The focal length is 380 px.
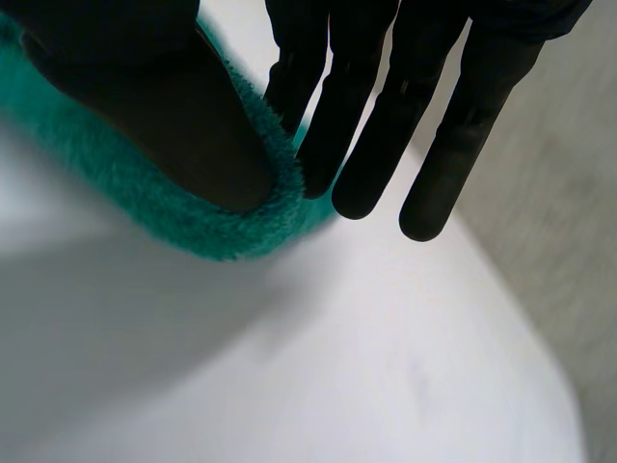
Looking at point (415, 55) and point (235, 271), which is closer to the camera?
point (415, 55)

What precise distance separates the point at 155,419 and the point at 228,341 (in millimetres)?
45

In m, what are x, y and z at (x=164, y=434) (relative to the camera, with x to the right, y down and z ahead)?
(-0.048, 0.071, 0.129)

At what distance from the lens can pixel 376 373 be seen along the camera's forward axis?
0.755 ft

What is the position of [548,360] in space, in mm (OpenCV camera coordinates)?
(344, 187, 533)

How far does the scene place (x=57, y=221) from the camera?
14.2 centimetres

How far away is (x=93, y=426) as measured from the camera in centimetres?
11.6

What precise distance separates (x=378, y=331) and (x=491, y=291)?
31.8cm

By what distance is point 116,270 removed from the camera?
14.8 centimetres

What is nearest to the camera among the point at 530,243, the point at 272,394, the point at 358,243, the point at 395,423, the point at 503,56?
the point at 503,56

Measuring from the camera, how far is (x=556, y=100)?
0.51 m

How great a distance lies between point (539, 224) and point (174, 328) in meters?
0.55

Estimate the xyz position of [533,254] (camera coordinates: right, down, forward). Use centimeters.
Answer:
(33.6, 3.8, 55.5)

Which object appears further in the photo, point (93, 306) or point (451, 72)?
point (451, 72)

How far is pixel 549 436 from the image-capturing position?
37.4 cm

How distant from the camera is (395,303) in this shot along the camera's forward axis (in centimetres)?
29.2

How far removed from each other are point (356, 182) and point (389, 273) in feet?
0.64

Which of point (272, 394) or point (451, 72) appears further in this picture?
point (451, 72)

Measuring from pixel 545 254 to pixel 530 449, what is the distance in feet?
1.02

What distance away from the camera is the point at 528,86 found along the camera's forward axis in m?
0.52

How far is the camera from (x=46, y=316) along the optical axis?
12.3cm

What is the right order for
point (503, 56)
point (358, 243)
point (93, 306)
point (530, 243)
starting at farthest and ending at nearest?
point (530, 243) > point (358, 243) > point (93, 306) > point (503, 56)

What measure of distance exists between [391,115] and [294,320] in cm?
12.0
